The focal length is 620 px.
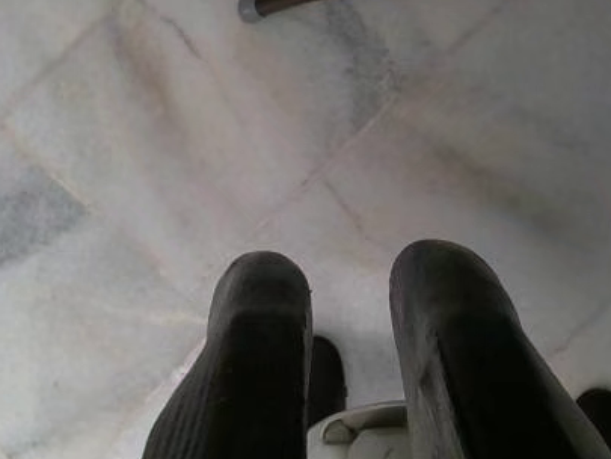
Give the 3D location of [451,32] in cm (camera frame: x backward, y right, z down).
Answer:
(-65.4, 15.5, -20.9)

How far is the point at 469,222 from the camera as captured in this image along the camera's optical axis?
644 millimetres

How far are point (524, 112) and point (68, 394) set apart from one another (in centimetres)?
55.8

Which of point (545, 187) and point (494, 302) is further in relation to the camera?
point (545, 187)

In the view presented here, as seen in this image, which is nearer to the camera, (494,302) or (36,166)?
(494,302)

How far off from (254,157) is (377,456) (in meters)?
0.433

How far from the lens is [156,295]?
2.058ft

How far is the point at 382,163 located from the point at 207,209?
0.617 ft

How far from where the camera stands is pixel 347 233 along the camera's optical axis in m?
0.639

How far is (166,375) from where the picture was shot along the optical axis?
622 millimetres

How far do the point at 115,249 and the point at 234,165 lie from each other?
15.0cm

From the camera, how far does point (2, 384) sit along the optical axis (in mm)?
617

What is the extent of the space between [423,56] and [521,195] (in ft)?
0.590

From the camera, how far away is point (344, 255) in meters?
0.637

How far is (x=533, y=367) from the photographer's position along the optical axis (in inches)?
2.81

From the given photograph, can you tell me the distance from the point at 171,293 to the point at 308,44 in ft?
0.970

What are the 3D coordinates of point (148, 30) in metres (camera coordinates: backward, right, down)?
(-0.643, -0.163, -0.206)

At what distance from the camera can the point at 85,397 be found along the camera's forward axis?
0.619m

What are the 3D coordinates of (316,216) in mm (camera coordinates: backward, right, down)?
(-638, 11, -13)

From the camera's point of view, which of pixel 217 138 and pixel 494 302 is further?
pixel 217 138

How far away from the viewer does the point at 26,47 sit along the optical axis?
2.089 feet
